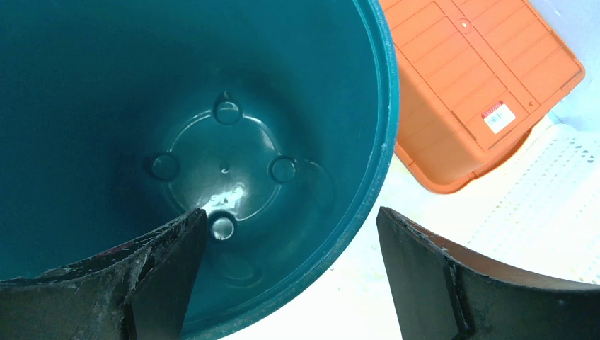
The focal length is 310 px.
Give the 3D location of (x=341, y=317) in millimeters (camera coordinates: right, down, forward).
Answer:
(58, 206, 431)

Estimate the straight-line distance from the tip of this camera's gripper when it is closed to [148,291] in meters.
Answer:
0.074

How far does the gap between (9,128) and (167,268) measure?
7.66 inches

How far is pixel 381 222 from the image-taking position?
144 millimetres

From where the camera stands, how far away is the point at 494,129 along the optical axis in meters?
0.386

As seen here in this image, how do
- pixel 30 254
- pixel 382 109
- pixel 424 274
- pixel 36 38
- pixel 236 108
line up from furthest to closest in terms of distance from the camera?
pixel 236 108, pixel 36 38, pixel 30 254, pixel 382 109, pixel 424 274

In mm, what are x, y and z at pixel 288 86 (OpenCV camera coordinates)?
(-12, -87, 311)

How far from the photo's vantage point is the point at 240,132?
0.417m

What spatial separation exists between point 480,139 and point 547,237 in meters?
0.149

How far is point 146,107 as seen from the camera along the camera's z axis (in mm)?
335

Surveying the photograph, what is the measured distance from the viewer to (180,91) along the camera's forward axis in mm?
351

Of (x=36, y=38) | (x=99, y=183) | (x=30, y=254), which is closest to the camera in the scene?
(x=30, y=254)

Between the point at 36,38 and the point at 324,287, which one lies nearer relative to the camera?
the point at 36,38

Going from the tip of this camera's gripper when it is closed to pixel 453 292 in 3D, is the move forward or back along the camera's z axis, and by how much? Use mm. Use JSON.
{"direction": "back", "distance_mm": 71}

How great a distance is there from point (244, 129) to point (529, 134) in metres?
0.471

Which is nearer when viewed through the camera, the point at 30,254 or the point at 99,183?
the point at 30,254

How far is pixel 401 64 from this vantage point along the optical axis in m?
0.389

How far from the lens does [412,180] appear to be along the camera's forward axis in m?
0.474

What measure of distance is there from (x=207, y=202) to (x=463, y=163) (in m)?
0.342

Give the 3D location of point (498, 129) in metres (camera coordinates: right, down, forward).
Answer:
(0.253, -0.055, 0.386)

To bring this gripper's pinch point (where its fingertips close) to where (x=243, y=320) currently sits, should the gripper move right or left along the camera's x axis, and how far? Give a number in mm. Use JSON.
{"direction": "left", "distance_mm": 20}

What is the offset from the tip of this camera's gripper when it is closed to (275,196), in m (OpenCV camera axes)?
(-0.029, 0.012, 0.255)

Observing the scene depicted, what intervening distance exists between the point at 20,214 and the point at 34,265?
1.50 inches

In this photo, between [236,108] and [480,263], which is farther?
[236,108]

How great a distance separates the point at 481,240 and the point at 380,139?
1.244 ft

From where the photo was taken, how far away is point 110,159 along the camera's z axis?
31.0cm

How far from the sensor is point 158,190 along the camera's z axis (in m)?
0.384
